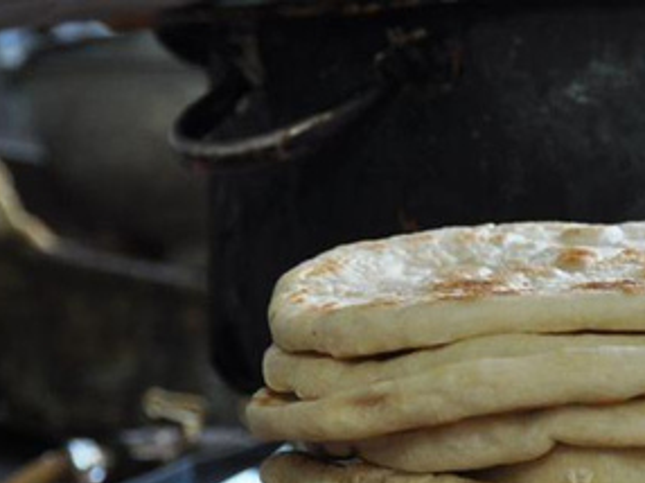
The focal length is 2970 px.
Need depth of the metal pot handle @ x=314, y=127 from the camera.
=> 42.3 in
